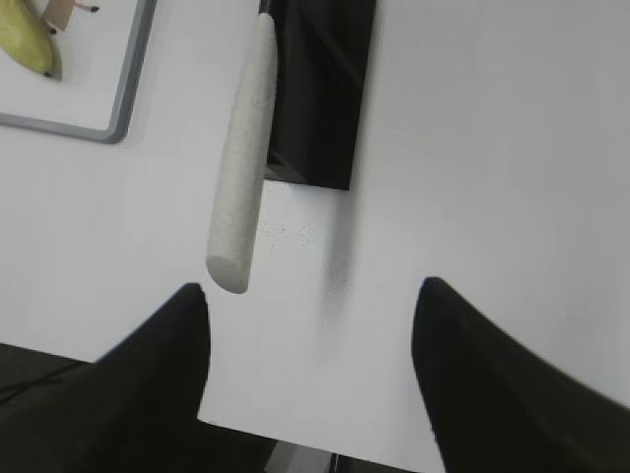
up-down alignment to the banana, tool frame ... 4.2 cm up
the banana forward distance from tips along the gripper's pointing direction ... 30.3 cm
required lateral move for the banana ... left
